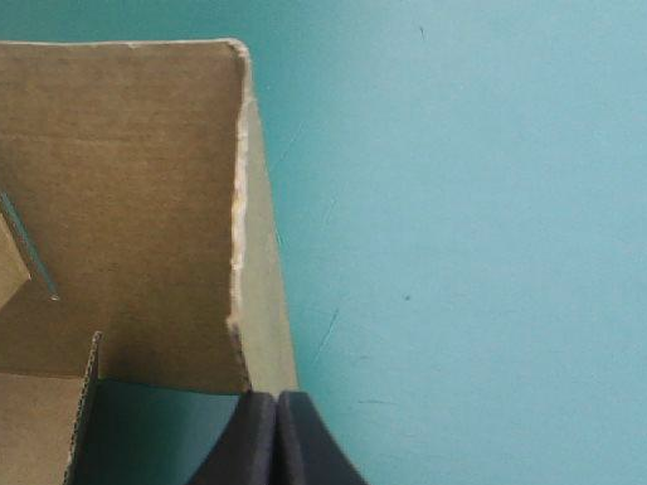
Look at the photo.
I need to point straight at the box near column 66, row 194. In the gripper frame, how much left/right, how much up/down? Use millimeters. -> Left by 72 millimeters and up by 22 millimeters.
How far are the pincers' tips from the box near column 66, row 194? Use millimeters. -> 132 millimeters.
